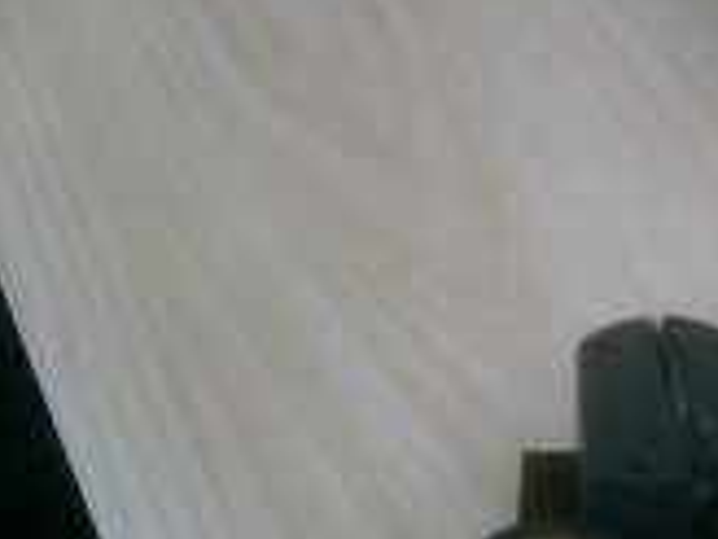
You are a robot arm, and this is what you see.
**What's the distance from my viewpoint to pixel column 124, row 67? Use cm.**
It's 17.9 cm away.

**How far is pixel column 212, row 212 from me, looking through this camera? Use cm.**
The camera is 15.9 cm from pixel column 212, row 212.

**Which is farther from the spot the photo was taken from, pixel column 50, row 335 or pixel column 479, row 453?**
That's pixel column 50, row 335.

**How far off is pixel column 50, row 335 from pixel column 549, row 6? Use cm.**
Somewhere around 9.5 cm.

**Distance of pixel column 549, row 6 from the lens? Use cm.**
16.2 cm from the camera.

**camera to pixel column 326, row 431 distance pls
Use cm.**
Pixel column 326, row 431 sits about 13.6 cm away.

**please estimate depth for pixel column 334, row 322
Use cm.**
14.4 cm or so.

